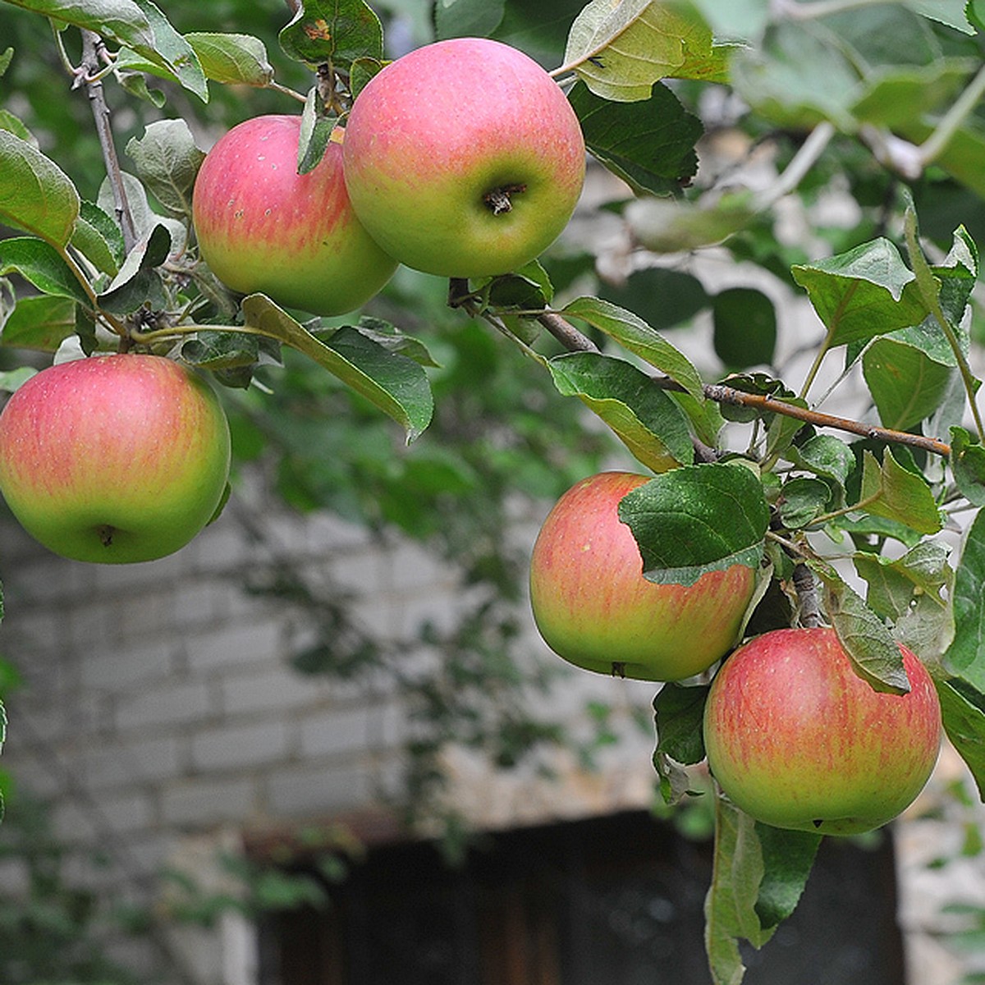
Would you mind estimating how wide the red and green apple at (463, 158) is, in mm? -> 76 mm
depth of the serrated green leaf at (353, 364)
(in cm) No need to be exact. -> 67 cm
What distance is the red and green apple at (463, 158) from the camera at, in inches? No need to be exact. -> 24 in
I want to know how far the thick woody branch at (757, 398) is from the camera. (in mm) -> 642 mm
